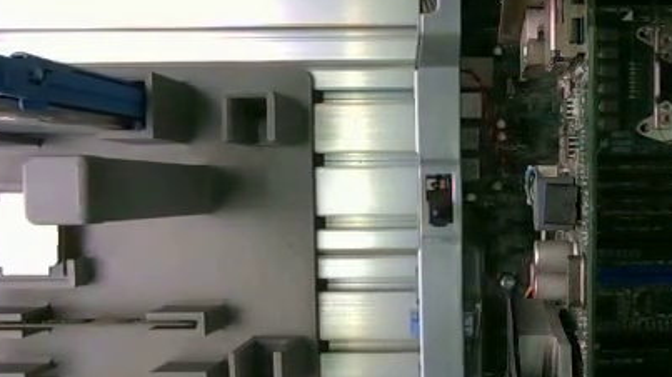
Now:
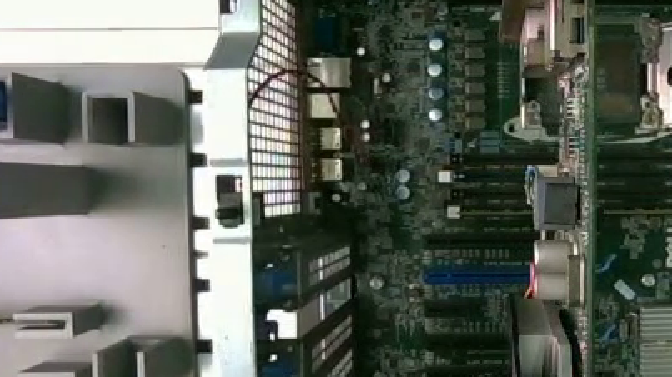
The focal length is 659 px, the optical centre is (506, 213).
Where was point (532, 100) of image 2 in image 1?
[665, 101]
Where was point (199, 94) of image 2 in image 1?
[322, 93]
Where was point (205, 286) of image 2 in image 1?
[326, 286]
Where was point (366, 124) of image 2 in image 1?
[502, 123]
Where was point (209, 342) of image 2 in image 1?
[328, 342]
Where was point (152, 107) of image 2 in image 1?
[285, 106]
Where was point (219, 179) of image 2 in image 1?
[427, 178]
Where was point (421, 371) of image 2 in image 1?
hidden
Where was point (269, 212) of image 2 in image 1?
hidden
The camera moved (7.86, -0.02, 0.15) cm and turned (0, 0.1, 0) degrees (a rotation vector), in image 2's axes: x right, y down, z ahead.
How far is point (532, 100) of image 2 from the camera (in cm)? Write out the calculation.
Same point in image 1: (665, 101)
Lens distortion: small
With the camera's turn undone = (665, 101) rotated by (0, -0.1, 0) degrees = (664, 101)
Disparity in x = 664 − 532 = 132 px
Pixels from centre = 664 − 506 = 158 px
Depth = (focal length × move right − pixels from centre × move ahead) ÷ disparity = (659 × 7.86 − 158 × 0.15) ÷ 132 = (5179.74 − 23.7) ÷ 132 = 5156.04 ÷ 132 = 39.1 cm
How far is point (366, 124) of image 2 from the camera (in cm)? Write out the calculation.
Same point in image 1: (502, 123)
Lens distortion: small
With the camera's turn undone = (502, 123) rotated by (0, -0.1, 0) degrees = (501, 123)
Disparity in x = 501 − 366 = 135 px
Pixels from centre = 501 − 506 = -5 px
Depth = (focal length × move right − pixels from centre × move ahead) ÷ disparity = (659 × 7.86 − (-5) × 0.15) ÷ 135 = (5179.74 − (-0.75)) ÷ 135 = 5180.49 ÷ 135 = 38.4 cm
